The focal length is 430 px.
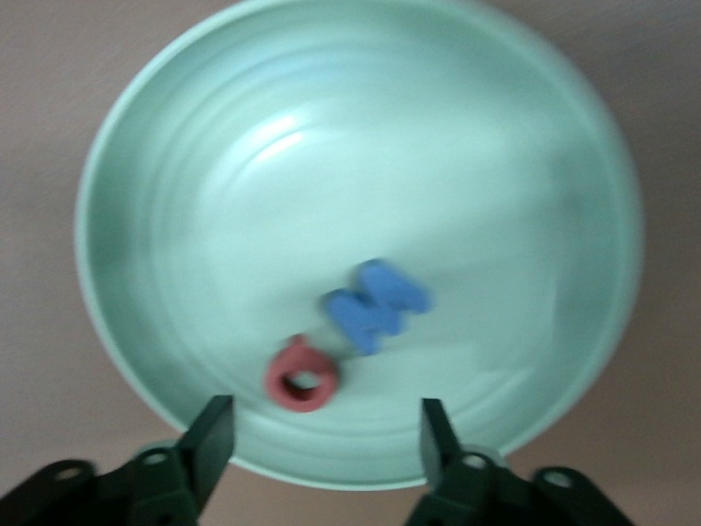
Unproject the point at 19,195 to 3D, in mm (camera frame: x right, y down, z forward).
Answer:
(-139, -30, 174)

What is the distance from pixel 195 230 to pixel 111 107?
55 millimetres

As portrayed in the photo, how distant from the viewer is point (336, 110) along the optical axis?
0.15 metres

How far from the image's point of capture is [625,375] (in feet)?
0.65

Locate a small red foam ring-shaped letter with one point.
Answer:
[300,376]

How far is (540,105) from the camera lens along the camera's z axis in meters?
0.13

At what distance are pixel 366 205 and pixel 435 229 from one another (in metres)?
0.03

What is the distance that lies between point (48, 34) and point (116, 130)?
5.0 cm

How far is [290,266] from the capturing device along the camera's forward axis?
176 millimetres

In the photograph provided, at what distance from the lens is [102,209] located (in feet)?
0.50

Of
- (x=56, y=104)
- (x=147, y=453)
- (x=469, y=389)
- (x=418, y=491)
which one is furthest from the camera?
(x=418, y=491)

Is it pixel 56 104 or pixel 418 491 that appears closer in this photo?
pixel 56 104

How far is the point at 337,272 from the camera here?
0.18 m

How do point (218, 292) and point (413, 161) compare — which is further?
point (218, 292)

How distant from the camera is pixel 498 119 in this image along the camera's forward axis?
14.5 centimetres

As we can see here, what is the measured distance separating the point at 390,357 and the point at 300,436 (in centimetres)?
6.1

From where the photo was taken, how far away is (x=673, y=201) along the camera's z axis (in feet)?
0.54

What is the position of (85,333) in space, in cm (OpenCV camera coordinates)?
(-12.8, 3.2, 20.1)
